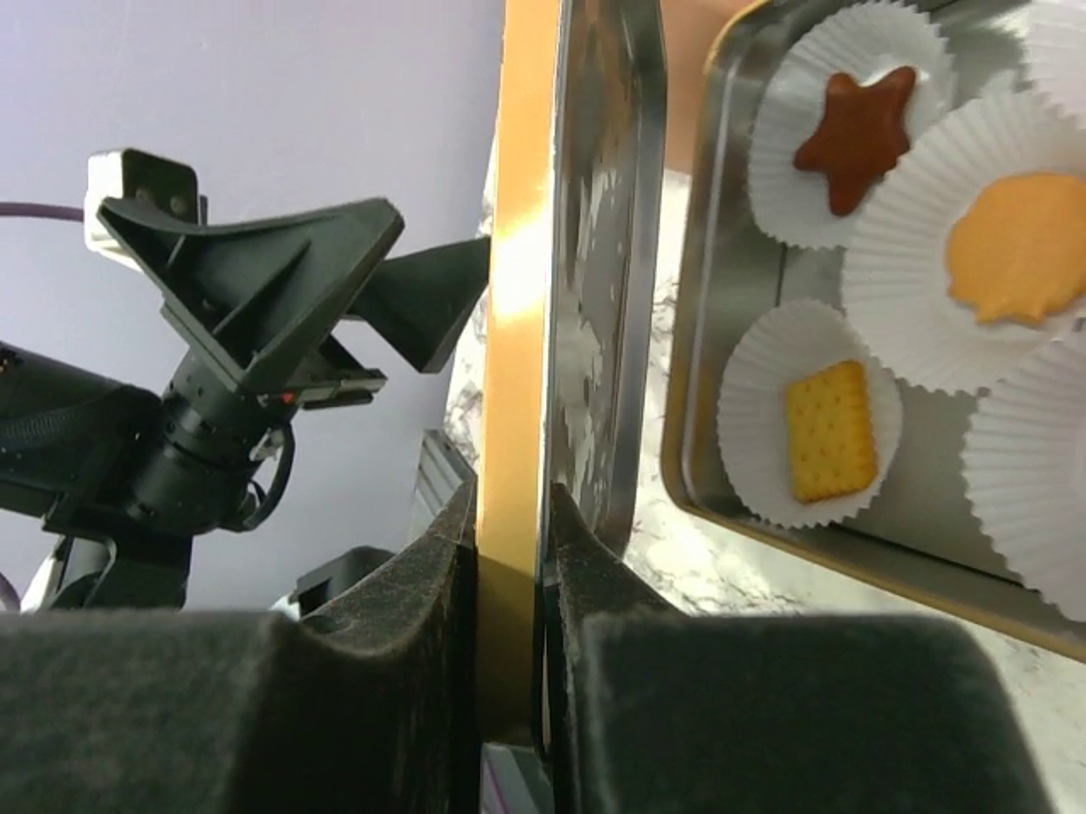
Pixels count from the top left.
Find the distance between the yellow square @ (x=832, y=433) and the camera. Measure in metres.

0.236 metres, roughly.

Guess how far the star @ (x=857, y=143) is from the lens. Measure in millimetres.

The star @ (x=857, y=143) sits about 235 millimetres away.

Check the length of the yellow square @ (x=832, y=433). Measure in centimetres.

around 4.7 centimetres

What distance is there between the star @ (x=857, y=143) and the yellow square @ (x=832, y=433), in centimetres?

Roughly 10.4 centimetres in a straight line.

